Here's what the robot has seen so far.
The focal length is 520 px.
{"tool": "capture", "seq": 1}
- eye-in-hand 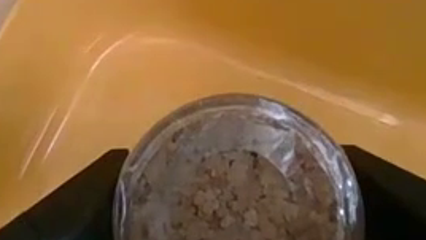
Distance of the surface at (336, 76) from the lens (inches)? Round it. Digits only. 7
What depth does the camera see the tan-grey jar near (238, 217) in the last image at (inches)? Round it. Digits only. 3
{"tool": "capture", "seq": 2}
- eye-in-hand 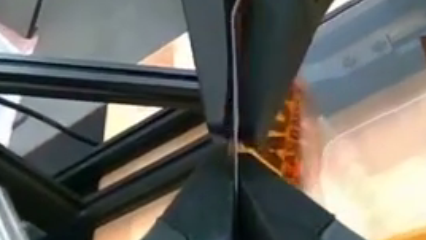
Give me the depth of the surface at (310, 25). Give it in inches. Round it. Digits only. 5
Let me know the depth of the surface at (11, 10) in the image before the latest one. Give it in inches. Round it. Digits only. 5
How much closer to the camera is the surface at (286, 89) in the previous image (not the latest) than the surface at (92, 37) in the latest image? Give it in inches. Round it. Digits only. 94
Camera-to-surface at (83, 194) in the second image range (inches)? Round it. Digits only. 18
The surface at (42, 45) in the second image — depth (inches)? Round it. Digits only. 114
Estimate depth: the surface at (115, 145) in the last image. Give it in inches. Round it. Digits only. 18
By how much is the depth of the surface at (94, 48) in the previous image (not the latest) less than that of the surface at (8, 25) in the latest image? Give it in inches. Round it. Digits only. 124
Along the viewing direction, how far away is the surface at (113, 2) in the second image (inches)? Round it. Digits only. 104
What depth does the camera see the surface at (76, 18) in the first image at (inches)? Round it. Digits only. 6
